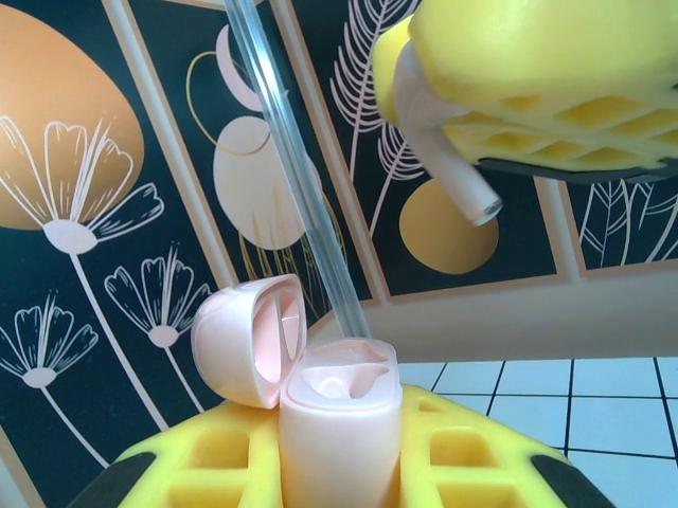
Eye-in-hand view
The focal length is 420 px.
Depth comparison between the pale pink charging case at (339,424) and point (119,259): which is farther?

Point (119,259), by depth.

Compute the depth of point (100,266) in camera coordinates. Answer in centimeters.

The camera is 51.5 cm from point (100,266).

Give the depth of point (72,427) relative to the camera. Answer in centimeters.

Around 46.2 cm.

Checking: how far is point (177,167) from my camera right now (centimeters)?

The camera is 63.1 cm from point (177,167).

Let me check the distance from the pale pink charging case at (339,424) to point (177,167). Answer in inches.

The distance is about 25.2 in.

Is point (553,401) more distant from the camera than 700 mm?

No.

